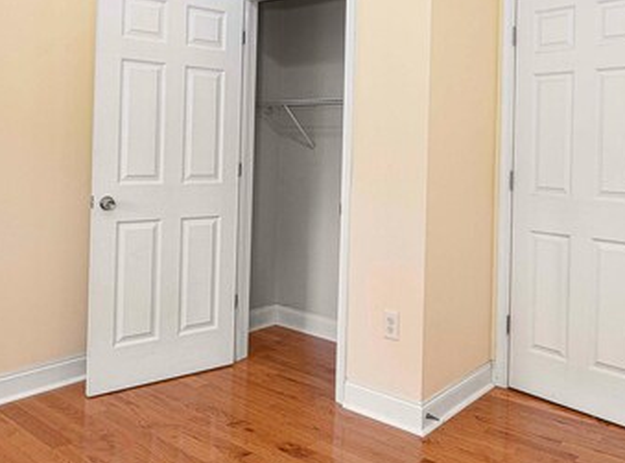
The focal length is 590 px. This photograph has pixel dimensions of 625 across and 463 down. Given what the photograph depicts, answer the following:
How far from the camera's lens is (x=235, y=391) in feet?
10.00

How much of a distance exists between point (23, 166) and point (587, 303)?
2.73 meters

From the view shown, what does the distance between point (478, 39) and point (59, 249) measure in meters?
2.32

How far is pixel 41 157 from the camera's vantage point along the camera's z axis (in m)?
2.95

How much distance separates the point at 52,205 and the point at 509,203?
228 centimetres

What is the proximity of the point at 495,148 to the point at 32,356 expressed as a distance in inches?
97.9

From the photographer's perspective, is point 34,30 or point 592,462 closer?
point 592,462

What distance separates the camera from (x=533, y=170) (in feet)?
9.28

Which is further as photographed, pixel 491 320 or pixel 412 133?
pixel 491 320

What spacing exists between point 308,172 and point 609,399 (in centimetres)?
225

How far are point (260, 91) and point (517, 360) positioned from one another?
93.9 inches

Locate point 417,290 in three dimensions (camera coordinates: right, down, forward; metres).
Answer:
(0.47, 0.25, 2.58)

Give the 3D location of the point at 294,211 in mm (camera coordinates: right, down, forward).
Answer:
(-113, -154, 4107)

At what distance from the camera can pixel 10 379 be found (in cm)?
297

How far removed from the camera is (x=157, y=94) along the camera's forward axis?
9.70 ft

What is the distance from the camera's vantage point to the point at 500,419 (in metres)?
2.72

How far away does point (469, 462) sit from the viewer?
2349mm

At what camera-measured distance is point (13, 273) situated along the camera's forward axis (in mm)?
2953

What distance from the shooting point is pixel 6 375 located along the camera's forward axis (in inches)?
117

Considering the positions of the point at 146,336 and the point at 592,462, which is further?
the point at 146,336

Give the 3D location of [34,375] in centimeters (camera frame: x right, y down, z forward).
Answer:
(-130, 66, 305)
